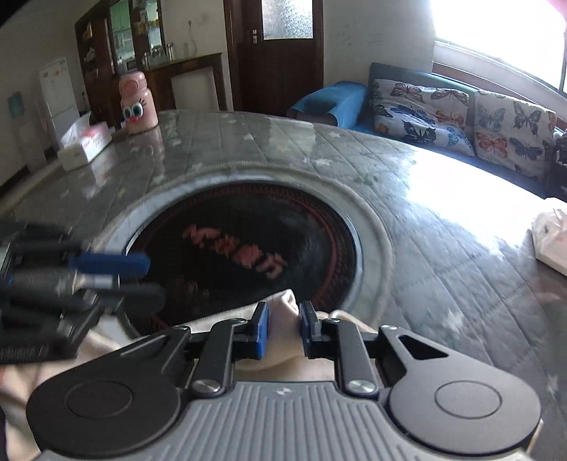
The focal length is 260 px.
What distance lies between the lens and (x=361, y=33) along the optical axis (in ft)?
4.253

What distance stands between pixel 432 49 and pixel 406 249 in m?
1.814

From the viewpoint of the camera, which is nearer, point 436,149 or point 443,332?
point 443,332

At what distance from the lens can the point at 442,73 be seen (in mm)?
1383

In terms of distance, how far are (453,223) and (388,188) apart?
9.3 cm

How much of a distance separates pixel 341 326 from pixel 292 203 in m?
0.208

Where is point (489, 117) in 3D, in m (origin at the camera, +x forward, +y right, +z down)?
(1.069, 1.232, -0.765)

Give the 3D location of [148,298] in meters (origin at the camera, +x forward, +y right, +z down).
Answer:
(0.139, -0.080, 0.031)

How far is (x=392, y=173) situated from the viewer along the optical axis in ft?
1.080

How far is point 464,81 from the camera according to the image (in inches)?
53.10

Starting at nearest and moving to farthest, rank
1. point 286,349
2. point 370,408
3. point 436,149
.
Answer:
point 370,408 → point 286,349 → point 436,149

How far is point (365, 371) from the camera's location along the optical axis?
0.065m

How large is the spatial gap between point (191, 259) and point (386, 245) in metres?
0.183

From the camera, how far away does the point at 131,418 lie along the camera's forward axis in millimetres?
39

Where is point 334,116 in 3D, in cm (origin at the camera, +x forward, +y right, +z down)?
(101.6, 21.7, -55.4)

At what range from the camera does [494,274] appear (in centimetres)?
19.8

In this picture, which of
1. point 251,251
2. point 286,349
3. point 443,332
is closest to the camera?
point 286,349

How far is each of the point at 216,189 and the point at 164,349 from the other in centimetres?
26.7

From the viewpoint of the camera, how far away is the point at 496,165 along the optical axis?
111.5 centimetres

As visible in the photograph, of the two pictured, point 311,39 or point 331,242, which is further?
point 311,39

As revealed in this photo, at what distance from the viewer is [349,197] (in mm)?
290

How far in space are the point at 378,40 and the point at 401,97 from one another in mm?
496

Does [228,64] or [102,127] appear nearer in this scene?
[102,127]
